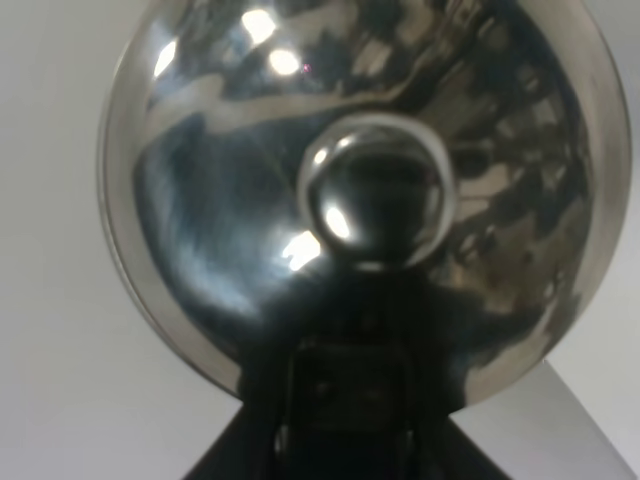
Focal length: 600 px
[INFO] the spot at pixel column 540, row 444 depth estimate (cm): 38
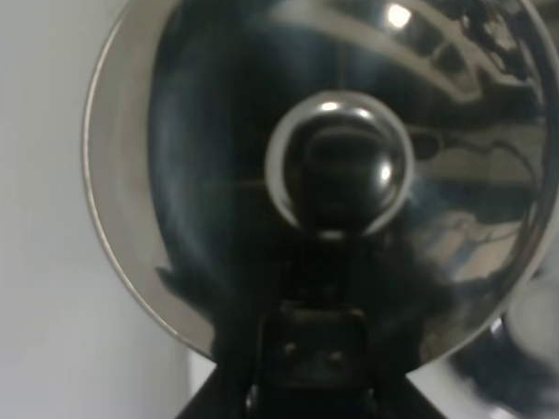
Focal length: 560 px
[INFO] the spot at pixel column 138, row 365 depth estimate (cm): 40
